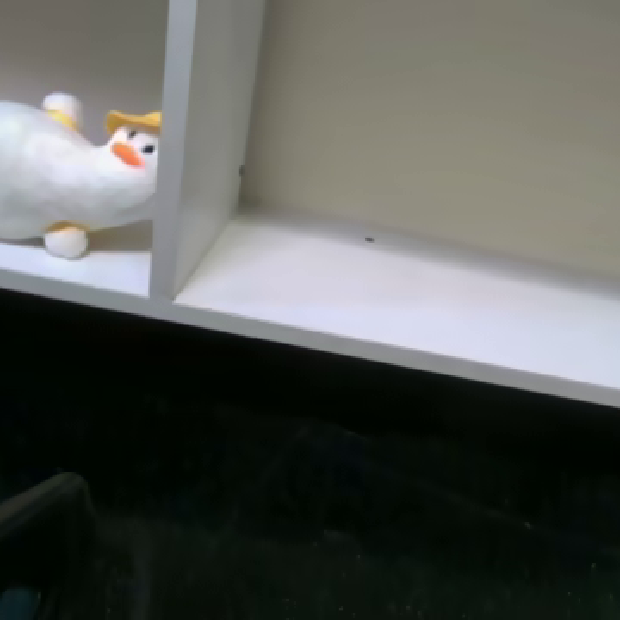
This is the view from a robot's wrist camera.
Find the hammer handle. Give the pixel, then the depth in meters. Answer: Not in this picture.
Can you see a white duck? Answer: Yes.
